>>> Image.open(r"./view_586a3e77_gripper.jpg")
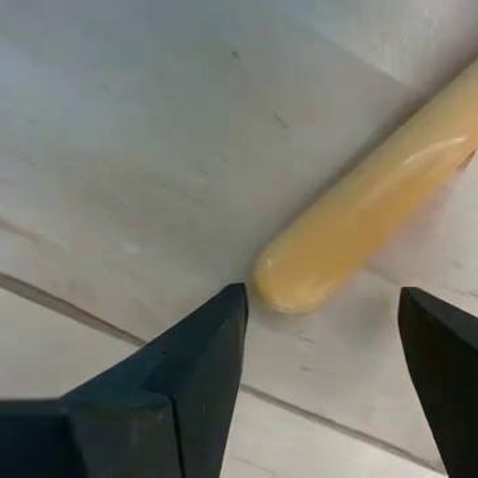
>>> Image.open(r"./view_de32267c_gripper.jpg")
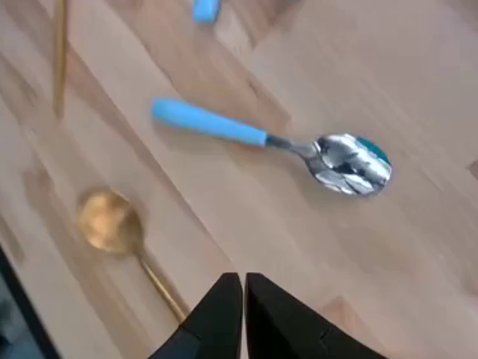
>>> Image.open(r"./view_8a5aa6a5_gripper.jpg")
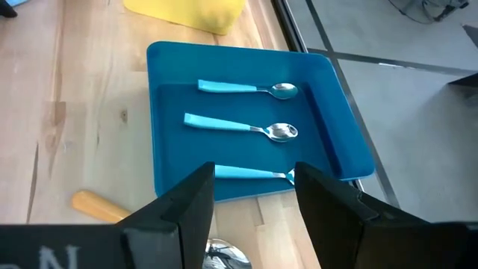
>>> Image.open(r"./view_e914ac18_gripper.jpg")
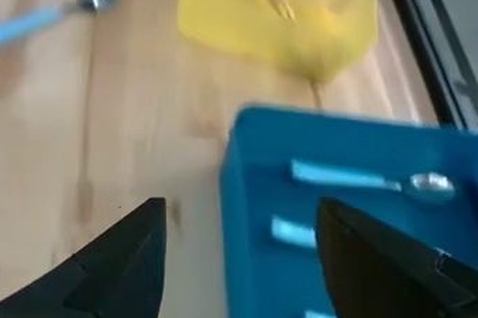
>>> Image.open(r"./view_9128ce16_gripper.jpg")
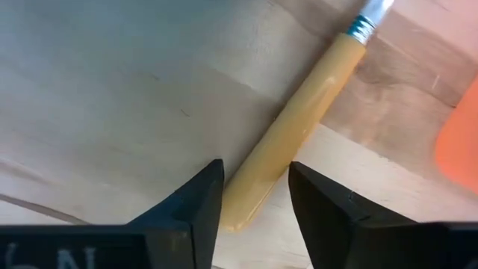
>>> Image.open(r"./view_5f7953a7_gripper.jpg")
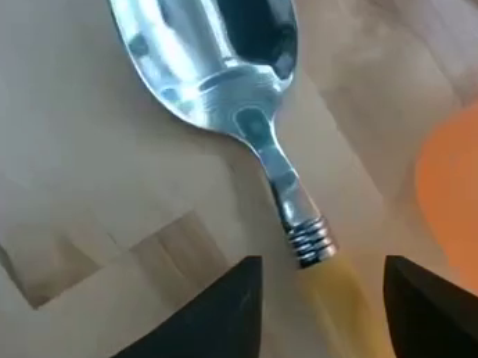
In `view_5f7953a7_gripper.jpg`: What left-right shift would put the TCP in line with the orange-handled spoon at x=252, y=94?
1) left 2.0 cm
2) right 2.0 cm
1

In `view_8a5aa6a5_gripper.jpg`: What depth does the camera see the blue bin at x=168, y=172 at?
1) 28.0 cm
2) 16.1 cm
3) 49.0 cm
1

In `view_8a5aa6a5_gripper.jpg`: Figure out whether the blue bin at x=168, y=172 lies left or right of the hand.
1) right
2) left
2

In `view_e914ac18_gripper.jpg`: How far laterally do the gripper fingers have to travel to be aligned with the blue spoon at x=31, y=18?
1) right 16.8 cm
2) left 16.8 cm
2

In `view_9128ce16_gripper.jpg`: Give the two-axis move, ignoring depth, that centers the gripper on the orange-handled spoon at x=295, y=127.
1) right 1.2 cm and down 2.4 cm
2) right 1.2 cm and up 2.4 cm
2

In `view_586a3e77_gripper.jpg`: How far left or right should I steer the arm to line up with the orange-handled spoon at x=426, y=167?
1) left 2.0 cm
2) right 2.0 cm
2

